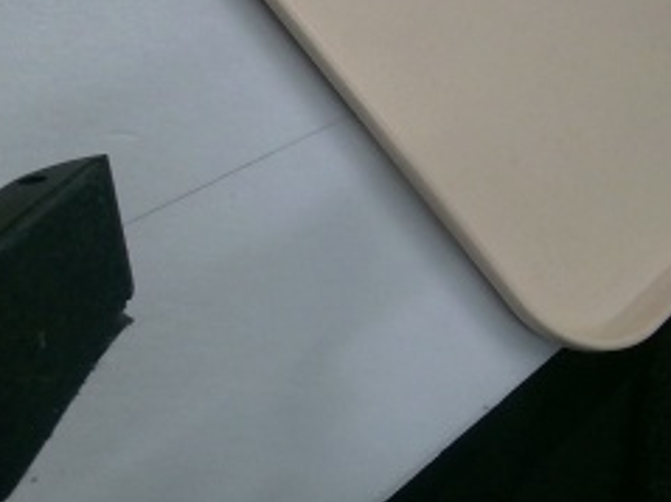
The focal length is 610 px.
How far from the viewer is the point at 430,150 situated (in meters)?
0.213

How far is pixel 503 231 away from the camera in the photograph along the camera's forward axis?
207 millimetres

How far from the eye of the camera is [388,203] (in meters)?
0.205

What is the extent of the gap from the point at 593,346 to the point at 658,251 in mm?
59

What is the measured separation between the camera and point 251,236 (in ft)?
0.620

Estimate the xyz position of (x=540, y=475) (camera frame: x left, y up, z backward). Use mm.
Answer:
(-71, -78, -207)

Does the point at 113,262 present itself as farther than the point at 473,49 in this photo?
No

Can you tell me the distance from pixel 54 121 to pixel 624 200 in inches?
7.85

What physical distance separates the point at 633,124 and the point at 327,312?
15.4 cm

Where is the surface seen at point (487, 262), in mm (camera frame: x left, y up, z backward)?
(-49, -4, -195)

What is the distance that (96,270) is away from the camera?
84mm

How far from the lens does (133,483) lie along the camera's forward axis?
0.156 m

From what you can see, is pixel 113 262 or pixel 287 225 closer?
pixel 113 262

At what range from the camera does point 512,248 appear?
205mm

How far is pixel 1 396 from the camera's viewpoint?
0.068m

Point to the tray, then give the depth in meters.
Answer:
(571, 82), 0.242 meters

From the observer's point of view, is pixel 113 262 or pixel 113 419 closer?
pixel 113 262
